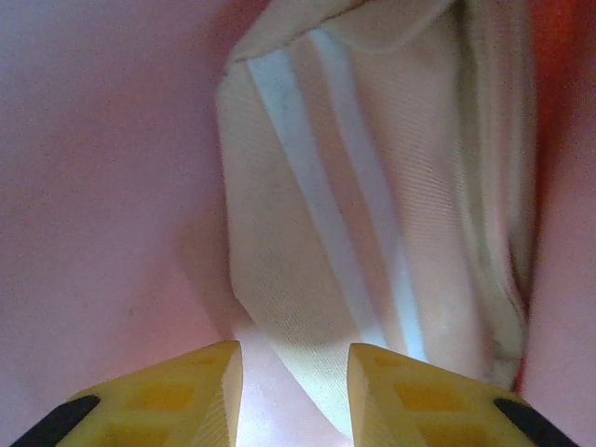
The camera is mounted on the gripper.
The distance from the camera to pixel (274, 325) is 4.1in.
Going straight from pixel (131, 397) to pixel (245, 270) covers 1.7in.
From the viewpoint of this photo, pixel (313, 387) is 4.5in away.
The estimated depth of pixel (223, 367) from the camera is 3.0in.
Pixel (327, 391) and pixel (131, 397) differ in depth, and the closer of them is pixel (131, 397).
